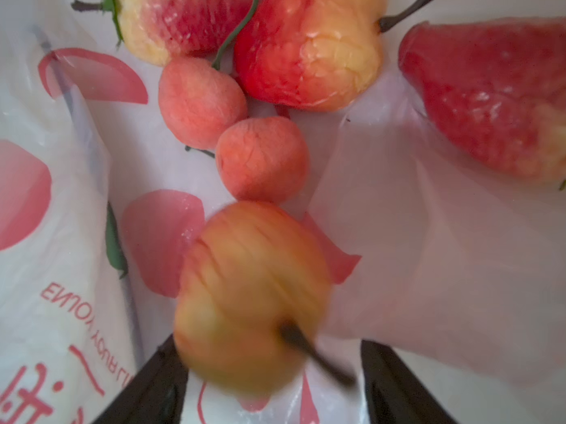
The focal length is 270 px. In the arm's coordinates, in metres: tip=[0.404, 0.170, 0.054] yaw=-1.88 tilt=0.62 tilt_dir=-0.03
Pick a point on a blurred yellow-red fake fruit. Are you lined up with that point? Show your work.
Blurred yellow-red fake fruit: pixel (252, 294)
Spot straight below the gripper: (271, 345)
Gap right in the image ~ -0.003 m
Gap up in the image ~ 0.020 m
Image right, in the arm's axes = (cos(yaw), sin(yaw)) = (cos(-1.88), sin(-1.88)) = (-0.304, -0.953)
Image up, in the arm's axes = (-sin(yaw), cos(yaw)) = (0.953, -0.304)
Move = gap right * image right + gap up * image up = -0.003 * (-0.304, -0.953) + 0.020 * (0.953, -0.304) = (0.020, -0.003) m
Target = tip + move = (0.404, 0.170) + (0.020, -0.003) = (0.424, 0.167) m
Distance to move = sqrt(0.020**2 + (-0.003)**2) = 0.02022 m
Lined up (within 0.02 m)? 0.02022 >= 0.02, so no
